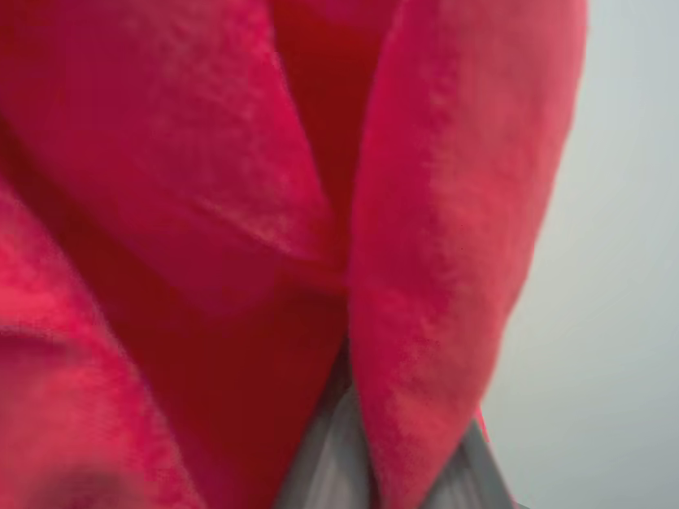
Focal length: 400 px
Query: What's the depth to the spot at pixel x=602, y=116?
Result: about 446 mm
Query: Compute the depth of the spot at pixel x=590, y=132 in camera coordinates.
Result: about 456 mm
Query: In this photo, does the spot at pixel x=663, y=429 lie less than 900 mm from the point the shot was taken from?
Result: yes
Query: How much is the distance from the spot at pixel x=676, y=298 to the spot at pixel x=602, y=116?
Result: about 230 mm
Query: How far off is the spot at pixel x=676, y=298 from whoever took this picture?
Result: about 438 mm
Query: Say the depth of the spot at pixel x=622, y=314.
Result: about 471 mm
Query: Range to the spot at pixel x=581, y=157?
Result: about 467 mm
